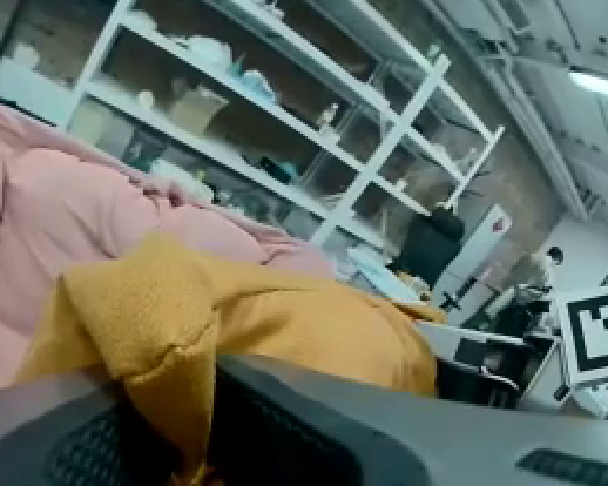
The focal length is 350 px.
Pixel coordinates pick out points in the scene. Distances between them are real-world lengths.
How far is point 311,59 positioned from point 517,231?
456.2 centimetres

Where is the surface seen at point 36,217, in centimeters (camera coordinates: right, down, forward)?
(-28.7, -2.0, 31.3)

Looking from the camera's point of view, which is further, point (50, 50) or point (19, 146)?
point (50, 50)

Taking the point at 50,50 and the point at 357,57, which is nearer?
the point at 50,50

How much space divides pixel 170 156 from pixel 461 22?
2781 mm

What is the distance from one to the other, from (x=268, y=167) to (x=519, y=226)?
4.45m

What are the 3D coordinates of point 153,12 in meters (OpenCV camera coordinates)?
(-0.939, -1.558, 1.923)

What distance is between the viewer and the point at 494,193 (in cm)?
452.9

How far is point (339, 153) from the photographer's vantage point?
2.49 metres

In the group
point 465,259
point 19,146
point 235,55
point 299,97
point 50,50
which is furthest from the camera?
point 465,259

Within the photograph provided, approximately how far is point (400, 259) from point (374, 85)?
1.46 metres

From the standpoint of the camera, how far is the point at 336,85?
2.64 meters

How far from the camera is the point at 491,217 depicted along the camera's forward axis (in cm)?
372.3

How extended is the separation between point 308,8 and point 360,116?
3.426 ft

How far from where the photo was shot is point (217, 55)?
181.7 centimetres

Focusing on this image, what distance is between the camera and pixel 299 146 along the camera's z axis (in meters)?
3.00

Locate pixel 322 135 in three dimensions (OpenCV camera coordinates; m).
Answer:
(0.147, -0.725, 2.396)

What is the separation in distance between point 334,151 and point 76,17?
2.03 m

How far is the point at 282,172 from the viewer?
8.147ft

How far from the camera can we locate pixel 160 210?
0.43 m

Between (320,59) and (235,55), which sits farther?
(235,55)

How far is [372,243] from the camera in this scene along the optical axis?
3.19 meters

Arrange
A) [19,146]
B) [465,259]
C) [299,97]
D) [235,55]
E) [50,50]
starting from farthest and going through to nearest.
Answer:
[465,259] > [299,97] > [235,55] > [50,50] > [19,146]
